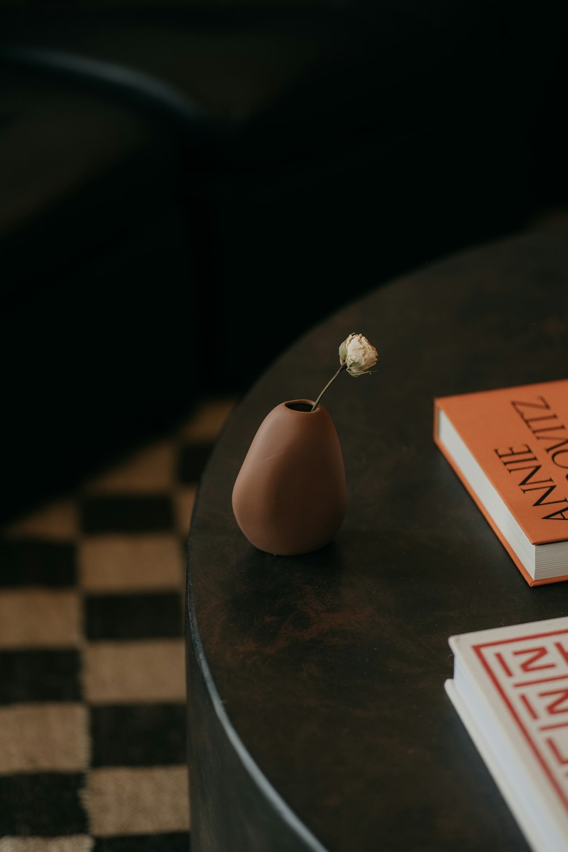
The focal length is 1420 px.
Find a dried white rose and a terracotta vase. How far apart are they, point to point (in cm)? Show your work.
Dried white rose: pixel (353, 359), depth ≈ 106.5 cm
Terracotta vase: pixel (292, 481), depth ≈ 110.4 cm
Offset across the image ≈ 10.3 cm
Depth offset = 110.4 - 106.5 = 3.9 cm
Straight-line distance = √(offset across the image² + depth offset²) = √(10.3² + 3.9²) = 11.0 cm
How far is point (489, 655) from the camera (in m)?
0.991
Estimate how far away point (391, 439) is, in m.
1.287
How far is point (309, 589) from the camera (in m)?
1.110
